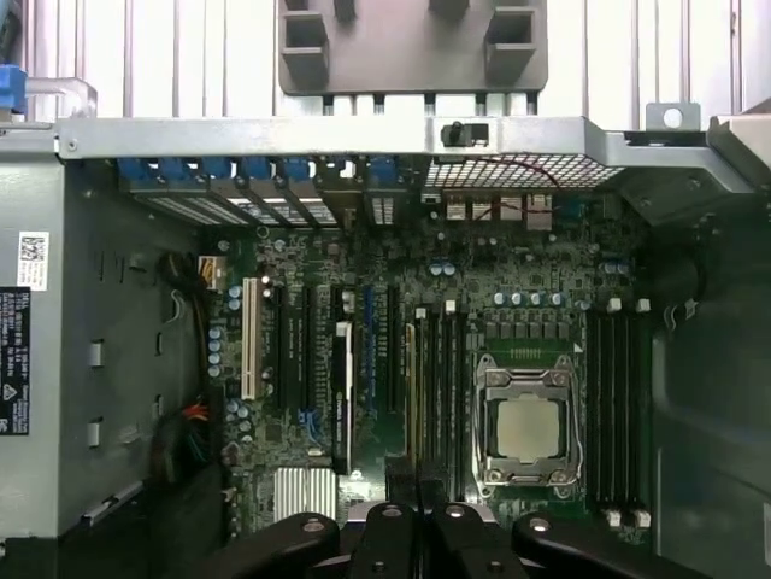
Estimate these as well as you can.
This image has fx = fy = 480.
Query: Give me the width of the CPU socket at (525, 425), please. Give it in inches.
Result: 3
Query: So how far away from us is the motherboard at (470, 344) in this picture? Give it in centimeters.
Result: 35
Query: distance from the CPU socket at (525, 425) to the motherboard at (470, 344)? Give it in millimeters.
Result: 68
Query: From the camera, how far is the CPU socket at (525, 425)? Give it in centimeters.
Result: 34
